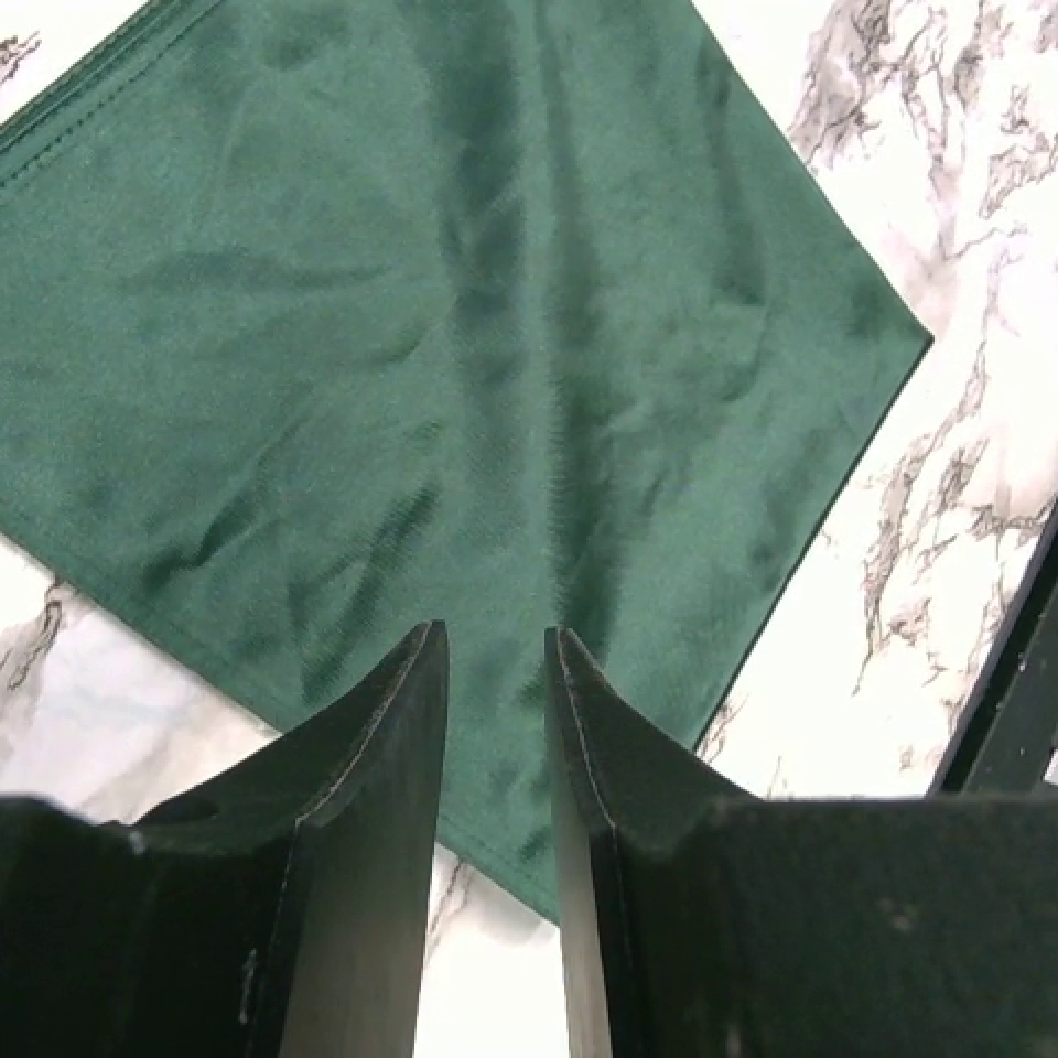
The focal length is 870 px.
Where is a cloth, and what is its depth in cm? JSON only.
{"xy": [336, 325], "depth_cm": 22.5}
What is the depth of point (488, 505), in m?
0.24
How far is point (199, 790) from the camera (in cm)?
8.0
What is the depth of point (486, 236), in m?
0.24
